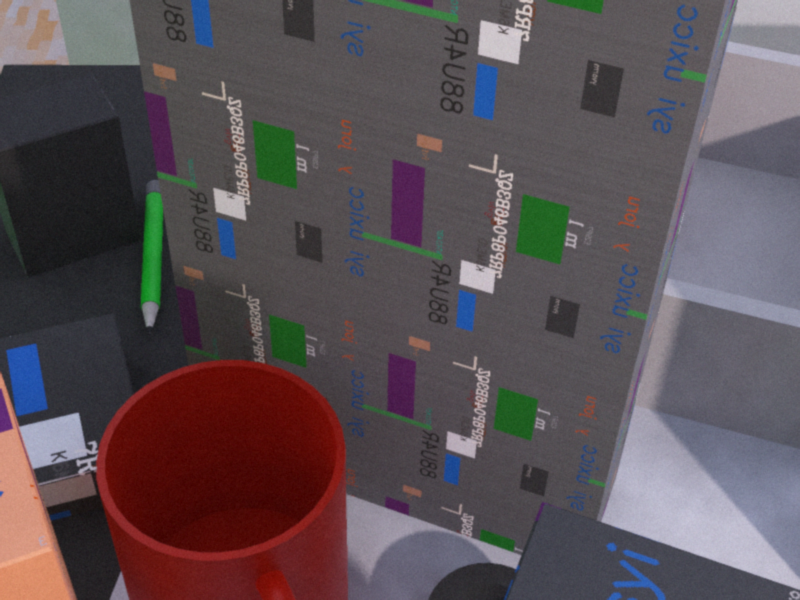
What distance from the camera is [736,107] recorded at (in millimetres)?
659

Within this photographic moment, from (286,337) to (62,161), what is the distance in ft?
0.596

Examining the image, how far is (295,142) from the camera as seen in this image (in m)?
0.394

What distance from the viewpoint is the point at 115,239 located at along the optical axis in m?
0.627

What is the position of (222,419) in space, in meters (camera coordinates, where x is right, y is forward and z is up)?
(-0.069, 0.472, -0.047)

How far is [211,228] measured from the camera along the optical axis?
1.442 feet

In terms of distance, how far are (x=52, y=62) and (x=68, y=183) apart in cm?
182.7

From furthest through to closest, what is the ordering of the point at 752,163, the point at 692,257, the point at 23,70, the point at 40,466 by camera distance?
the point at 23,70
the point at 752,163
the point at 692,257
the point at 40,466

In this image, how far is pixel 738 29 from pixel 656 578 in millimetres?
759

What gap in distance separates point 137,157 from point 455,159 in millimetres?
355

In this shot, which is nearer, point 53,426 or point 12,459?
point 12,459

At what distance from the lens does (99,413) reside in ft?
1.713

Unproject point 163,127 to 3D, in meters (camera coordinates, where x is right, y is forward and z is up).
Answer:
(-0.081, 0.413, 0.059)

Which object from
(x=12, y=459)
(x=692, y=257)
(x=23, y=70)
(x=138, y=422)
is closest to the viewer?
(x=12, y=459)

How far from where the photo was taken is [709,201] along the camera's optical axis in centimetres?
66.3

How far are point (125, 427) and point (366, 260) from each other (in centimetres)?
10.8

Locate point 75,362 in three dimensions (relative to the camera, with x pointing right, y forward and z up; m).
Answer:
(-0.146, 0.542, -0.028)

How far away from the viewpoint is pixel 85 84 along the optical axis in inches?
23.39

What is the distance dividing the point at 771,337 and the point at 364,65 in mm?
240

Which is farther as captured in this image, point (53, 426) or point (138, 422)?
point (53, 426)

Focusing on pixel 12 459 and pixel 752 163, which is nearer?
pixel 12 459

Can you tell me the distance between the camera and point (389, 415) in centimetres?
47.6

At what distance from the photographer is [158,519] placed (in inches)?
19.26
